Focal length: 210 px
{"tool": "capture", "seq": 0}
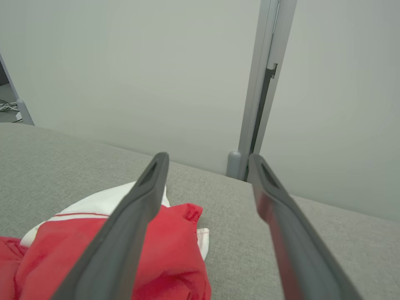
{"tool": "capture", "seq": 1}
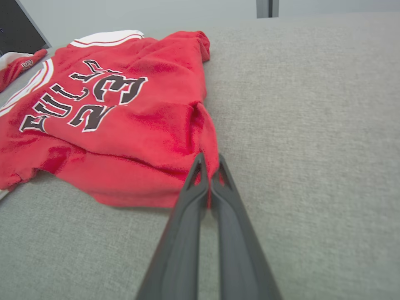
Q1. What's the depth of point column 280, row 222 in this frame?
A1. It's 123 mm away.

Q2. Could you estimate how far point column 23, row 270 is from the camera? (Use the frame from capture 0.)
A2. Roughly 168 mm from the viewpoint.

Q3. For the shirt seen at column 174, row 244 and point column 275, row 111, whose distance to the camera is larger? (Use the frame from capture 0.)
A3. I'd go with point column 275, row 111.

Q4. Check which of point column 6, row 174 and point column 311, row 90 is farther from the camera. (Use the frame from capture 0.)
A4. Point column 311, row 90 is the more distant one.

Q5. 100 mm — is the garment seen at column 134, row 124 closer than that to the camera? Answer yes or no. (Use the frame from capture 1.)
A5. no

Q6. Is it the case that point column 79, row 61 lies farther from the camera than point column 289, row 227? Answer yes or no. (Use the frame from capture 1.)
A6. yes

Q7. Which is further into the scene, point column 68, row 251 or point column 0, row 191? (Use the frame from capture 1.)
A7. Farther: point column 0, row 191

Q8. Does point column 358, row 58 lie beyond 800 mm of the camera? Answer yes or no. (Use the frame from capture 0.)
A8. no

